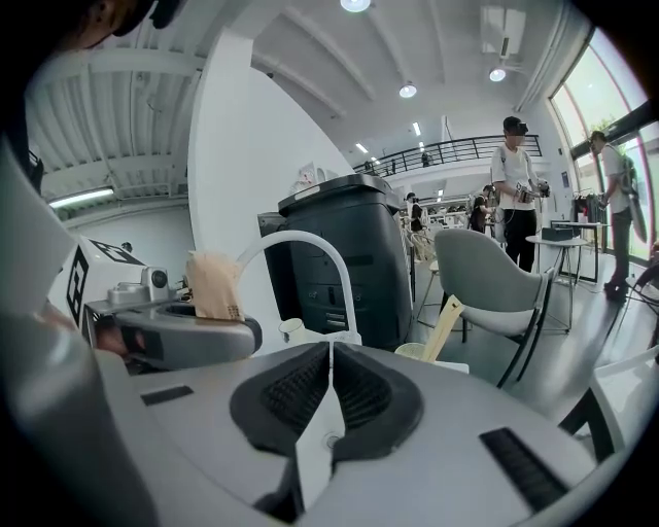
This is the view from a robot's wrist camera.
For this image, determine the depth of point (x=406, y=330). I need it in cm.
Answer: 69.9 cm
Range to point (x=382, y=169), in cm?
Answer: 512.1 cm
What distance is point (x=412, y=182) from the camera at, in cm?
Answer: 456.9 cm
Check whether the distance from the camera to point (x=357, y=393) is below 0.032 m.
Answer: No
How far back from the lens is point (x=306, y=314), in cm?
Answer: 83.1 cm
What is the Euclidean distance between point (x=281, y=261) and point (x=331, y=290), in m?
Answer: 0.499 m
